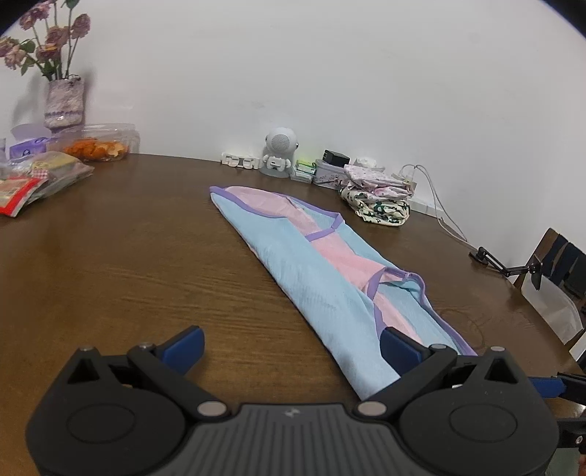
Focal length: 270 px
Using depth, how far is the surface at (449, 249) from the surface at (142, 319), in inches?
24.2 in.
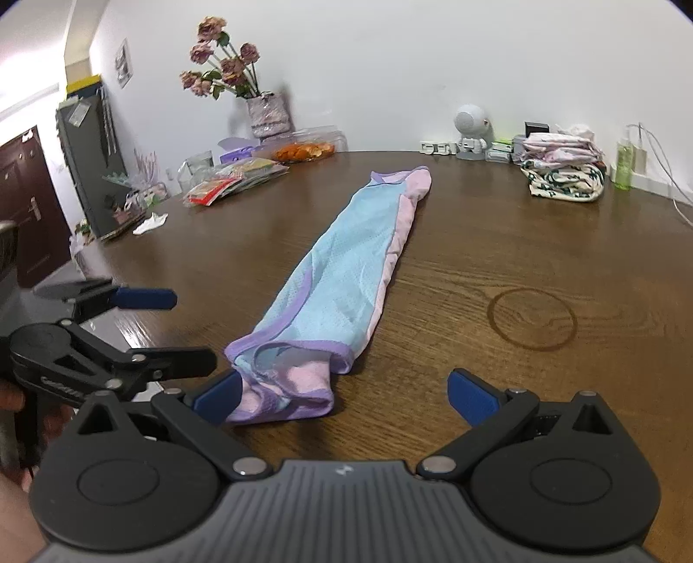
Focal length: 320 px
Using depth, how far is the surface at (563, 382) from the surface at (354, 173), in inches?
24.4 in.
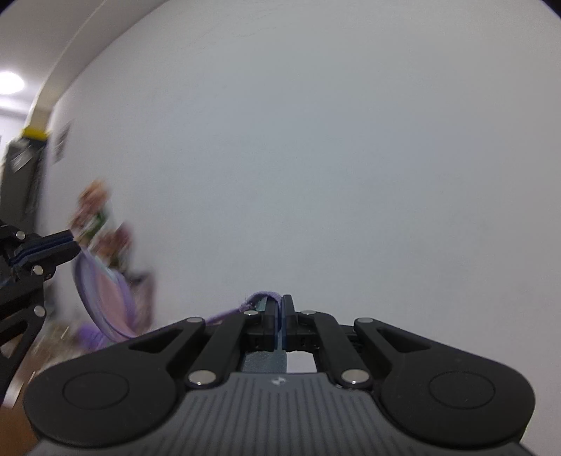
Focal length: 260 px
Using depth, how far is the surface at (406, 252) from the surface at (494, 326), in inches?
10.0 in.
